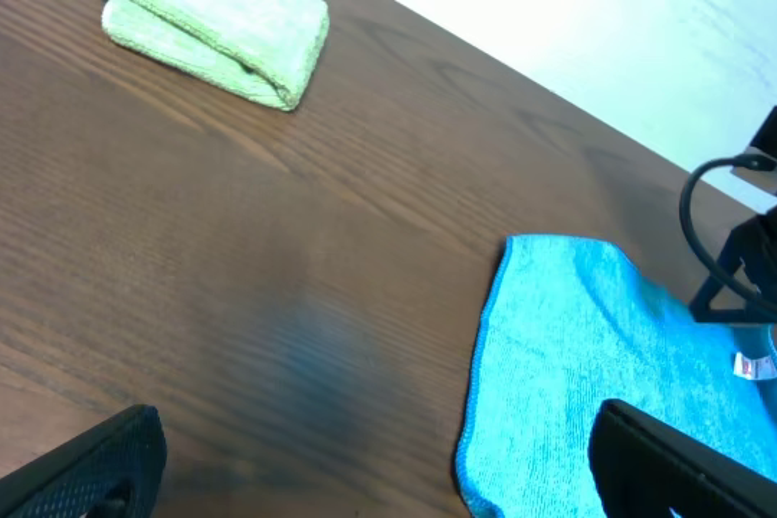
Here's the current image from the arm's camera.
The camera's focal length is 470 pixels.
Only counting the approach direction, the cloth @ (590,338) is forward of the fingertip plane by 211 millimeters.
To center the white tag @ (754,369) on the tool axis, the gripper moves 316 millimeters right and 175 millimeters down.
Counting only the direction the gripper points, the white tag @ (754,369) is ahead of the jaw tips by 231 millimeters.
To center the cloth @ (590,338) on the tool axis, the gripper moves 163 millimeters right and 130 millimeters down.
